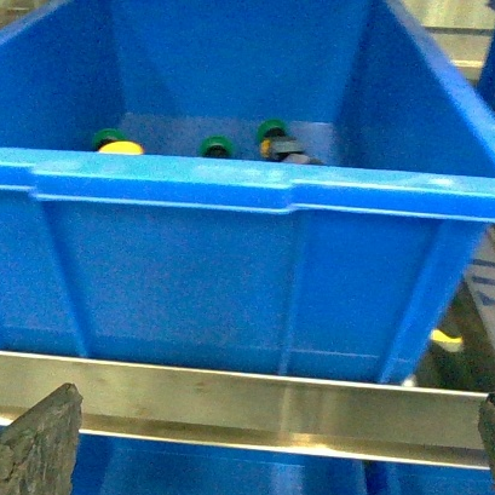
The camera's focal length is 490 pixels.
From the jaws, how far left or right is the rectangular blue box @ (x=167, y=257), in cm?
4.2 centimetres to the left
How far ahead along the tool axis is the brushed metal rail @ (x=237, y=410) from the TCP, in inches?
about 5.5 inches
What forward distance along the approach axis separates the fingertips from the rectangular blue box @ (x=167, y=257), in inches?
about 5.9 inches
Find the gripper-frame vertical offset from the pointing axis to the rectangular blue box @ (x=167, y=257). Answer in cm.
3.8 centimetres down
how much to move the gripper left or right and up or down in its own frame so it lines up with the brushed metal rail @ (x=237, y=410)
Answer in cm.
0.5 centimetres to the left, 13.5 centimetres down
